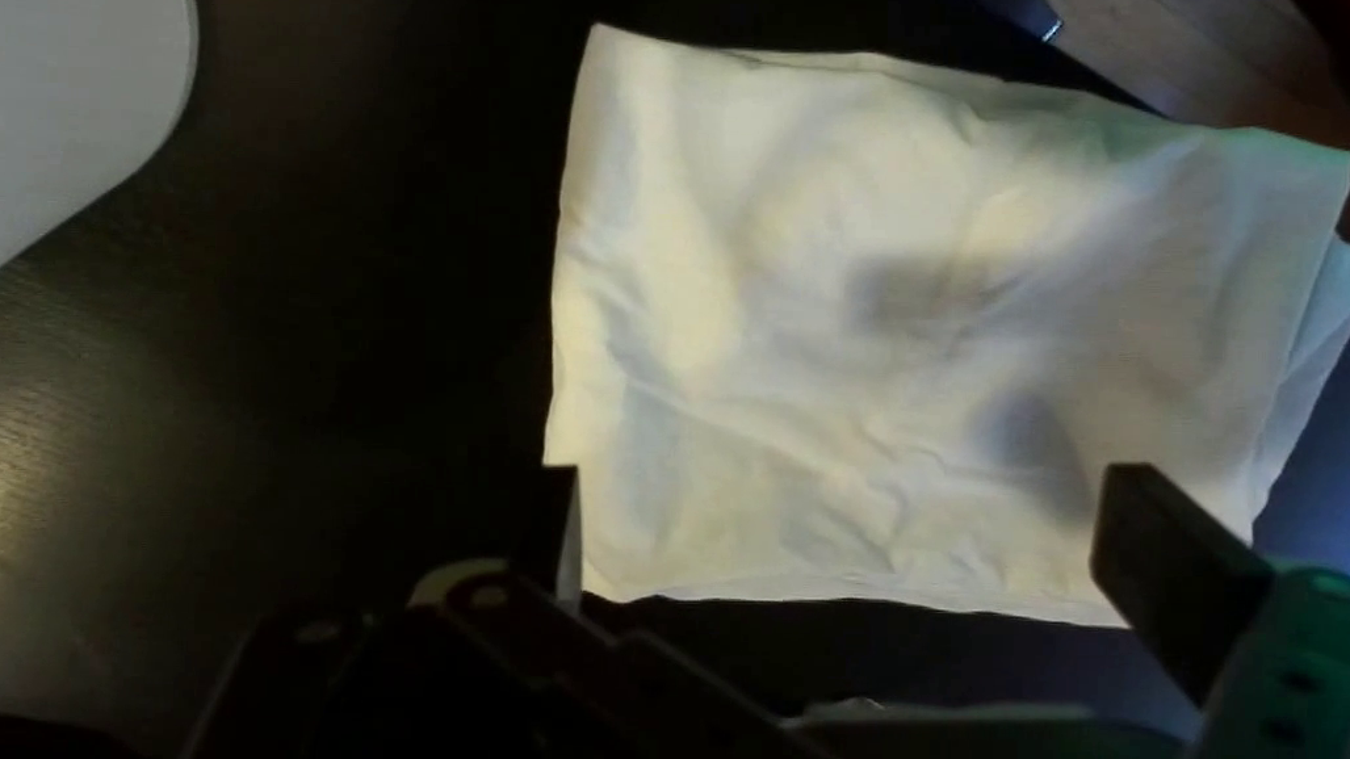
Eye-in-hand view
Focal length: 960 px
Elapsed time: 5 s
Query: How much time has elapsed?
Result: 5 seconds
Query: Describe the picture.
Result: A wrist or gripper camera looks down at a wrinkled, cream-coloured cloth lying on a dark table, with the gripper's dark jaws near the bottom.
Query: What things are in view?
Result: A pale cloth, a dark tabletop, the gripper's two jaws, a white rounded object at the top left and part of a wooden surface at the top right.
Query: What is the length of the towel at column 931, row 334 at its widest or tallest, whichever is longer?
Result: Approximately 36.7cm.
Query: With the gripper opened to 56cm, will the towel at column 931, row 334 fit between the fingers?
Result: Yes.
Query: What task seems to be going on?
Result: The gripper seems to be handling or getting ready to fold a pale cloth on a dark table.
